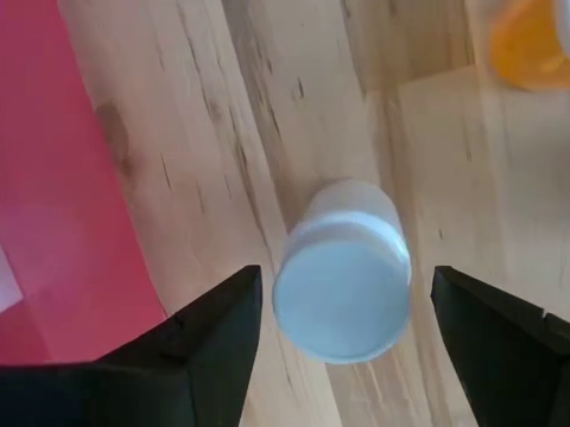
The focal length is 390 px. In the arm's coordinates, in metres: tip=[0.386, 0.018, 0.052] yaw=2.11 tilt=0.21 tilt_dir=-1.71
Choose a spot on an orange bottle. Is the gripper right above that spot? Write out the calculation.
Orange bottle: pixel (536, 48)
Spot straight below the gripper: (354, 278)
Gap right in the image ≈ 0.054 m
Gap up in the image ≈ 0.067 m
Image right, in the arm's axes = (cos(yaw), sin(yaw)) = (cos(2.11), sin(2.11)) = (-0.513, 0.858)
Image up, in the arm's axes = (-sin(yaw), cos(yaw)) = (-0.858, -0.513)
Move = gap right × image right + gap up × image up = 0.054 × (-0.513, 0.858) + 0.067 × (-0.858, -0.513) = (-0.085, 0.012) m
New position = tip + move = (0.386, 0.018) + (-0.085, 0.012) = (0.301, 0.030) m
Distance to move = √((-0.085)² + 0.012²) = 0.086 m
Lined up (within 0.02 m)? 0.086 ≥ 0.02, so no
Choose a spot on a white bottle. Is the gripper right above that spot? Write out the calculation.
White bottle: pixel (342, 285)
Spot straight below the gripper: (354, 278)
Gap right in the image ≈ -0.002 m
Gap up in the image ≈ 0.003 m
Image right, in the arm's axes = (cos(yaw), sin(yaw)) = (cos(2.11), sin(2.11)) = (-0.513, 0.858)
Image up, in the arm's axes = (-sin(yaw), cos(yaw)) = (-0.858, -0.513)
Move = gap right × image right + gap up × image up = -0.002 × (-0.513, 0.858) + 0.003 × (-0.858, -0.513) = (-0.002, -0.003) m
New position = tip + move = (0.386, 0.018) + (-0.002, -0.003) = (0.384, 0.015) m
Distance to move = √((-0.002)² + (-0.003)²) = 0.004 m
Lined up (within 0.02 m)? 0.004 < 0.02, so yes
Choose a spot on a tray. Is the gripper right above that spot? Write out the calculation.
Tray: pixel (13, 154)
Spot straight below the gripper: (354, 278)
Gap right in the image ≈ -0.105 m
Gap up in the image ≈ 0.033 m
Image right, in the arm's axes = (cos(yaw), sin(yaw)) = (cos(2.11), sin(2.11)) = (-0.513, 0.858)
Image up, in the arm's axes = (-sin(yaw), cos(yaw)) = (-0.858, -0.513)
Move = gap right × image right + gap up × image up = -0.105 × (-0.513, 0.858) + 0.033 × (-0.858, -0.513) = (0.026, -0.107) m
New position = tip + move = (0.386, 0.018) + (0.026, -0.107) = (0.412, -0.089) m
Distance to move = √(0.026² + (-0.107)²) = 0.110 m
Lined up (within 0.02 m)? 0.110 ≥ 0.02, so no
